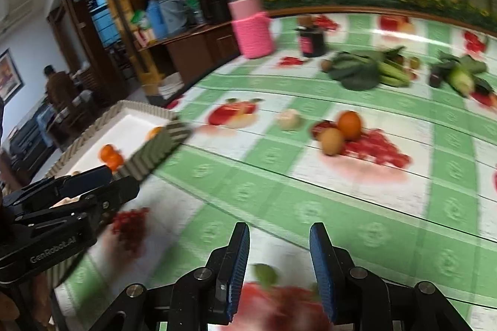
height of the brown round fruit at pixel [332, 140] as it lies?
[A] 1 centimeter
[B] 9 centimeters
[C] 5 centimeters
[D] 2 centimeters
[D] 2 centimeters
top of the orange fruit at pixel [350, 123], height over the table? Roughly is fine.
3 centimeters
